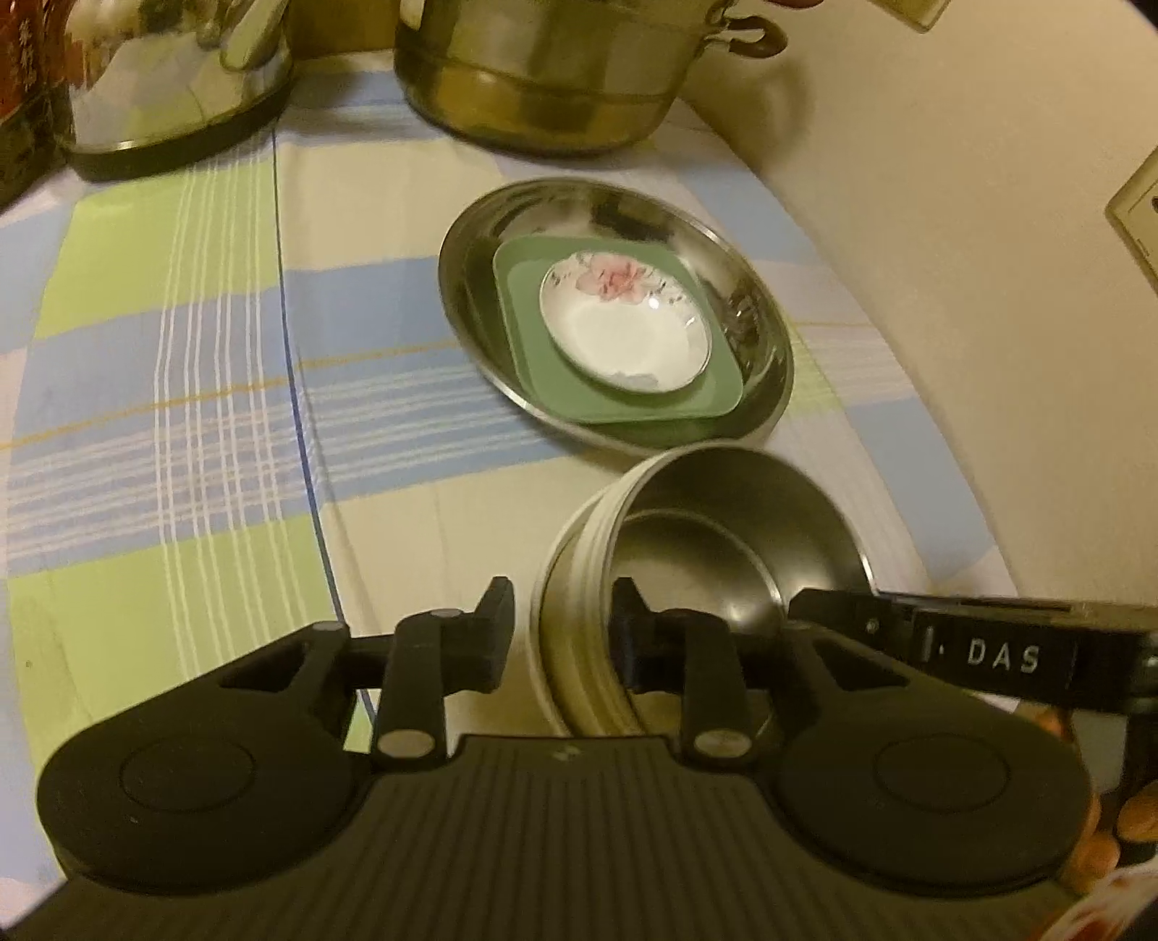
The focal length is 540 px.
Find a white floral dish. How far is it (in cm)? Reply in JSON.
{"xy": [621, 318], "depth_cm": 32.1}
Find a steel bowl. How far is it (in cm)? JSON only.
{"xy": [556, 204], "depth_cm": 32.4}
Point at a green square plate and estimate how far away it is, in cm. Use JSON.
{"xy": [525, 259], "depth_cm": 32.0}
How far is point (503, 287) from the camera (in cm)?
29.8
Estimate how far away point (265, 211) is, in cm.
29.5
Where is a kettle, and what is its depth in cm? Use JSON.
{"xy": [174, 106], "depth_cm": 24.8}
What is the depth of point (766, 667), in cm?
9.1
